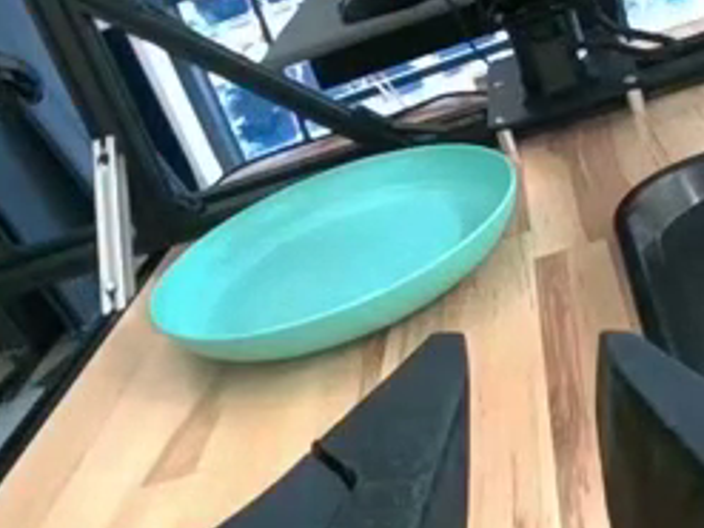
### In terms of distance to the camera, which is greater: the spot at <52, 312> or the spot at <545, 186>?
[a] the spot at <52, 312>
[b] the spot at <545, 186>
a

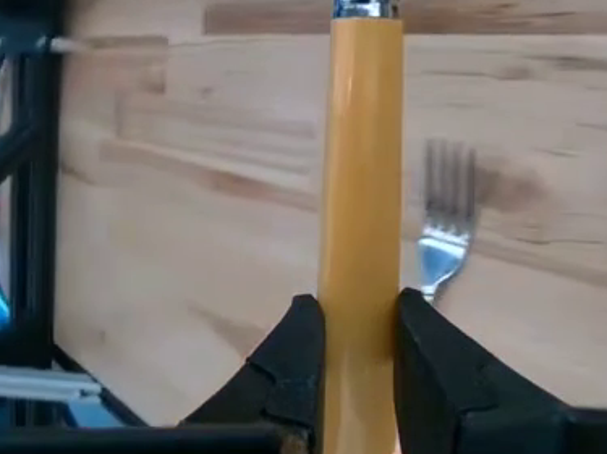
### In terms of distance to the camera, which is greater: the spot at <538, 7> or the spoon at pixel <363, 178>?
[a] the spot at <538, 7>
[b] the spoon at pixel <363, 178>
a

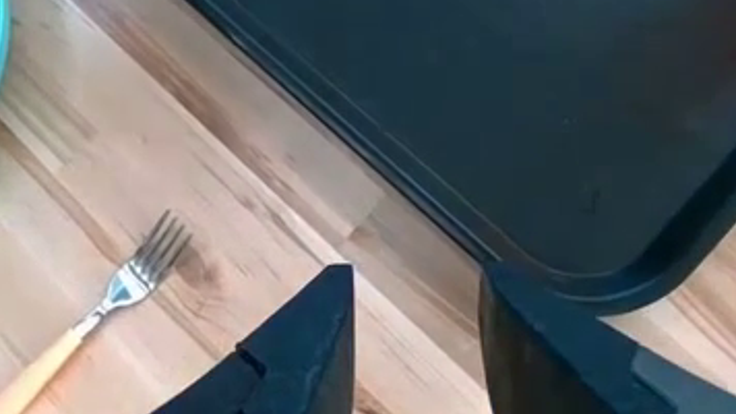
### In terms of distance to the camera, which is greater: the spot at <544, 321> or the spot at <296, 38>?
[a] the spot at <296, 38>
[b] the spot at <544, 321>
a

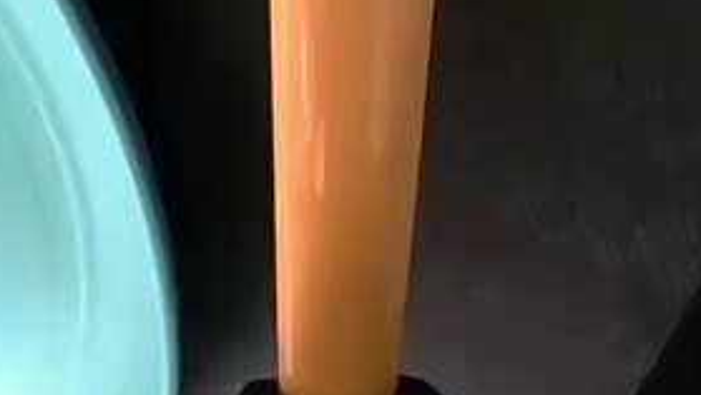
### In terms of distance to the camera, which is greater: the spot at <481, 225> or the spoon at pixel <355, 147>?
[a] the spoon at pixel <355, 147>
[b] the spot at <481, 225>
b

